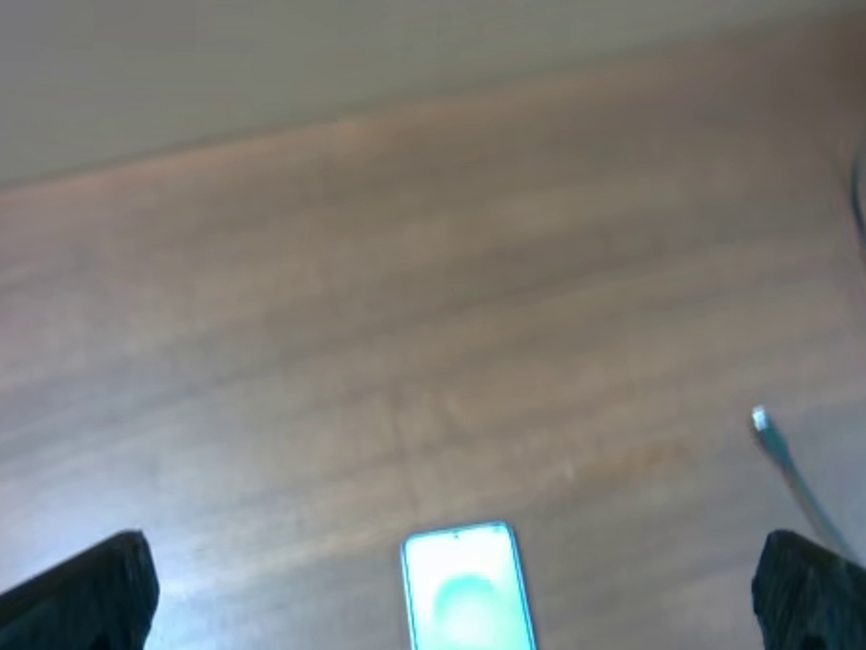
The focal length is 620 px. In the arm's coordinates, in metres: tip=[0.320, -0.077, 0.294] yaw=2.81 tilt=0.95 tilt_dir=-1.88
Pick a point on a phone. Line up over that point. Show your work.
Phone: at (466, 593)
Where the gripper would land: (467, 643)
Error right in the picture ≈ -0.001 m
Error up in the picture ≈ 0.027 m
Picture right, in the arm's axes = (cos(yaw), sin(yaw)) = (cos(2.81), sin(2.81)) = (-0.946, 0.326)
Picture up, in the arm's axes = (-sin(yaw), cos(yaw)) = (-0.326, -0.946)
Move = error right · picture right + error up · picture up = -0.001 · (-0.946, 0.326) + 0.027 · (-0.326, -0.946) = (-0.008, -0.026) m
New position = tip + move = (0.320, -0.077) + (-0.008, -0.026) = (0.312, -0.103) m
Length of the move = √((-0.008)² + (-0.026)²) = 0.027 m
Lined up before moving (within 0.02 m)? 0.027 ≥ 0.02, so no
